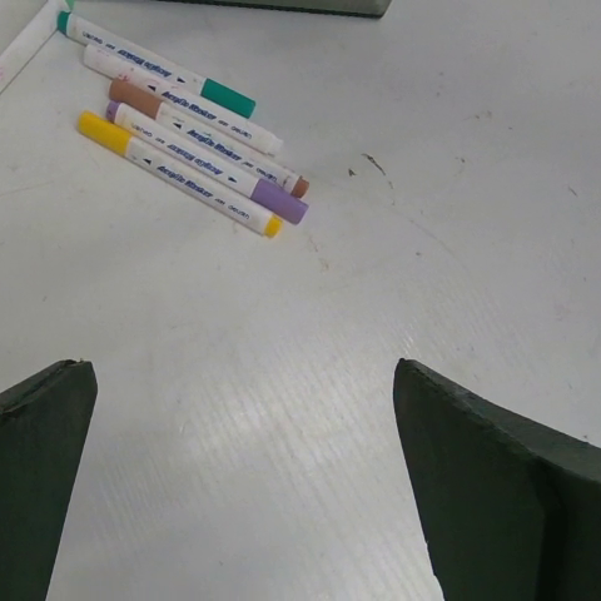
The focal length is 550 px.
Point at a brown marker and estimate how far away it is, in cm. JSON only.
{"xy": [127, 94], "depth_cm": 30.0}
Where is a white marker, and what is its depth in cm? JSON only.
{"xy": [193, 105], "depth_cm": 30.2}
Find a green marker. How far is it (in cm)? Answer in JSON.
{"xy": [82, 31], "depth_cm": 30.8}
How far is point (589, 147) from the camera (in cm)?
34.3
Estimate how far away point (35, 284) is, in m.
0.27
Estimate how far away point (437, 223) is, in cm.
31.1
